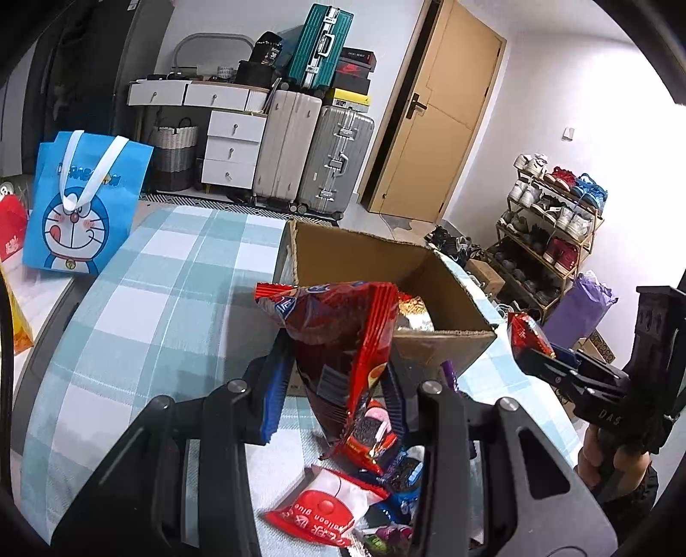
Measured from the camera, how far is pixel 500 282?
5.819ft

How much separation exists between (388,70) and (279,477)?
3219mm

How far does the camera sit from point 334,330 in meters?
0.089

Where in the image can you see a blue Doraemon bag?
[82, 206]

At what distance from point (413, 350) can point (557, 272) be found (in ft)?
6.149

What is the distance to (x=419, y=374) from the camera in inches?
3.29

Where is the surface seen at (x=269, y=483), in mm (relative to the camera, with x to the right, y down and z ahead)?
(-62, 207, 185)

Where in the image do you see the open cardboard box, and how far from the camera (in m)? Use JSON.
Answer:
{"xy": [446, 342], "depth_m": 0.253}

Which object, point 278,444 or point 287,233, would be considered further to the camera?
point 287,233

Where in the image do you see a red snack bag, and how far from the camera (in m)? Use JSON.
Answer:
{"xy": [343, 334], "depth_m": 0.086}

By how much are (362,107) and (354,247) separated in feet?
6.546

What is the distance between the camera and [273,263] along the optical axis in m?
0.489

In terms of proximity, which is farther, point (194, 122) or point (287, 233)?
point (194, 122)

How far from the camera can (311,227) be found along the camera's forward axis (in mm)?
366

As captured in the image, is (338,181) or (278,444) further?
(338,181)

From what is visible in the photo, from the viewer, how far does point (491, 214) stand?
2524 mm

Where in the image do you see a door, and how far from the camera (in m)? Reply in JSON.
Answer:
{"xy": [442, 124], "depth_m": 2.597}

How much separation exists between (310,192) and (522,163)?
185.3 centimetres

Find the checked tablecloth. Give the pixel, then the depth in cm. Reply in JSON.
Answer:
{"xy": [150, 308], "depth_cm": 30.8}

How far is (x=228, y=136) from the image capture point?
1.739 metres

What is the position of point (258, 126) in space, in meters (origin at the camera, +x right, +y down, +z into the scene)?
(-0.570, -1.058, 1.706)

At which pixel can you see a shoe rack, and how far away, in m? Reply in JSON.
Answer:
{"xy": [552, 223], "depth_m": 1.391}

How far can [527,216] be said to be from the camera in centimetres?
184.5
